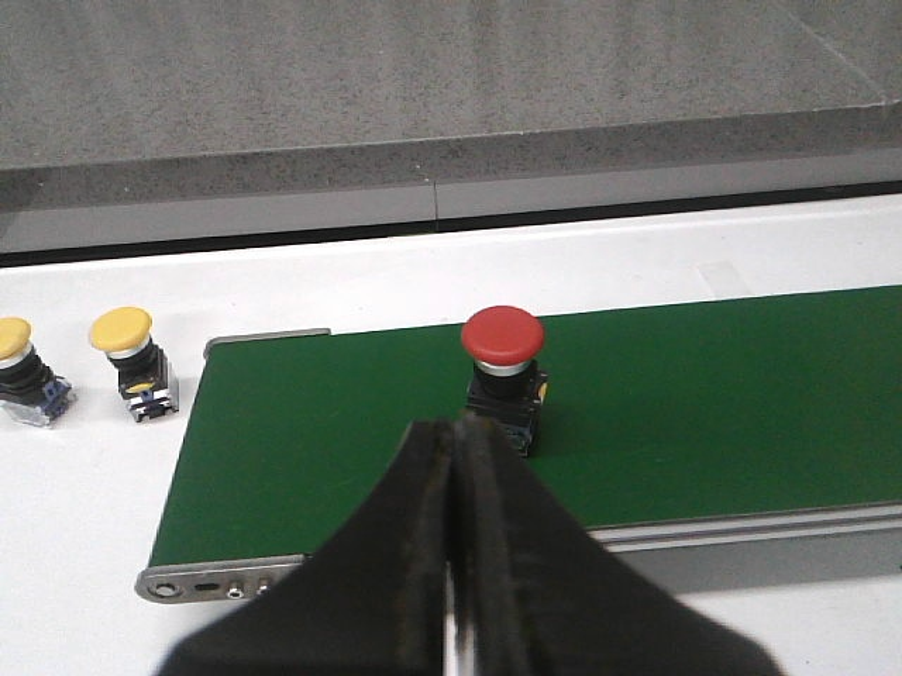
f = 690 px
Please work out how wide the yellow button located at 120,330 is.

3.6 cm

